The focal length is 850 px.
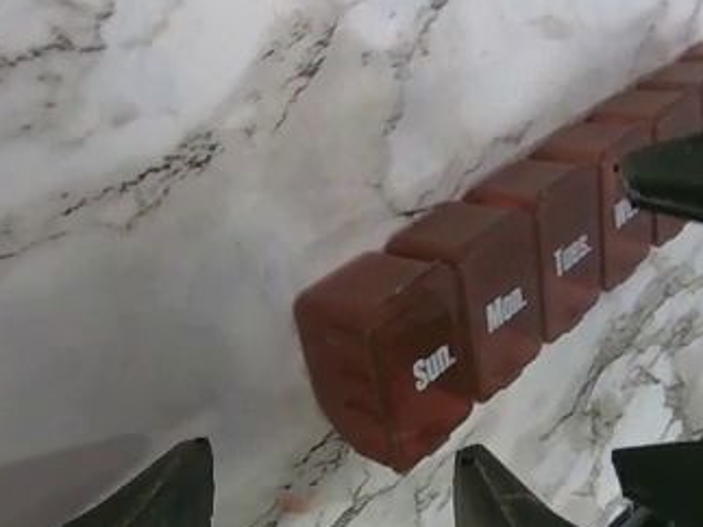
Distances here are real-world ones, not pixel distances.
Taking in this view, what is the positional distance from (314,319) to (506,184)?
0.06 m

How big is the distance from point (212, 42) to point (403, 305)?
0.193ft

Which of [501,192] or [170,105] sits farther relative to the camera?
[501,192]

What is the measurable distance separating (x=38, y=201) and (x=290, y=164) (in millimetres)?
52

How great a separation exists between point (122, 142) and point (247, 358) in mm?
49

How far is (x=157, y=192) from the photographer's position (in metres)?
0.15

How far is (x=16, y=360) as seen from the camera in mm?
134

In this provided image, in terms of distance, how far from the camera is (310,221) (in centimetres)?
17.4

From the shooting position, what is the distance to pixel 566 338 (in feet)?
0.86

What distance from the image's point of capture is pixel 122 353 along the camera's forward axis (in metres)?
0.15

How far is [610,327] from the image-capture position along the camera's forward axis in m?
0.28

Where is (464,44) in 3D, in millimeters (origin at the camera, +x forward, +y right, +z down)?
(200, 26, -49)

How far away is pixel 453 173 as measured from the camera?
20.6cm

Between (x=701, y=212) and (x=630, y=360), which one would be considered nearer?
(x=701, y=212)

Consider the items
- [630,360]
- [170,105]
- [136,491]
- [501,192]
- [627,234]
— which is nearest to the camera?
[136,491]

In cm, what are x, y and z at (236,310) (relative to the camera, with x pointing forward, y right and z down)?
(16.4, -2.2, 0.9)

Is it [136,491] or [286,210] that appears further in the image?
[286,210]

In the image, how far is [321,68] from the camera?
0.17m

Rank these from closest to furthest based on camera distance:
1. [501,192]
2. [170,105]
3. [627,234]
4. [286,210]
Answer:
1. [170,105]
2. [286,210]
3. [501,192]
4. [627,234]

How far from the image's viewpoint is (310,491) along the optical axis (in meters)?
0.19

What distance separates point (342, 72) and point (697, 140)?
69 millimetres

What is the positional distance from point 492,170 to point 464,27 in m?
0.04

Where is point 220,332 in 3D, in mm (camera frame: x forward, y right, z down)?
(163, -25, 13)
